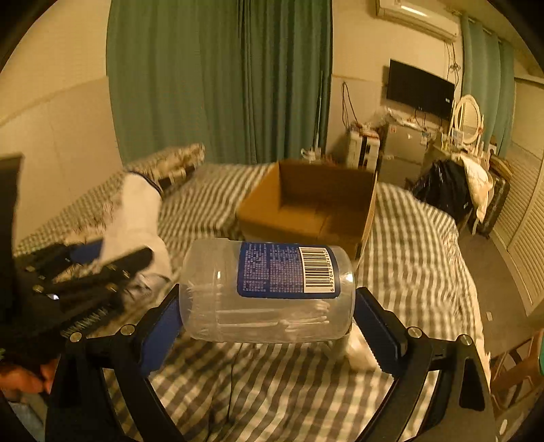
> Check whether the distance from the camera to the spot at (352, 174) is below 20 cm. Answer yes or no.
No.
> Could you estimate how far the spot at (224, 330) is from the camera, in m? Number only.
0.090
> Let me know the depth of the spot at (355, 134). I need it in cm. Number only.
152.6
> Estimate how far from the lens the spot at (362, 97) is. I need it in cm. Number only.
161.6
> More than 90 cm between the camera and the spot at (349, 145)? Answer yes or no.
Yes.
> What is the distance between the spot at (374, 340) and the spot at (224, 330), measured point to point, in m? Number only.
0.072
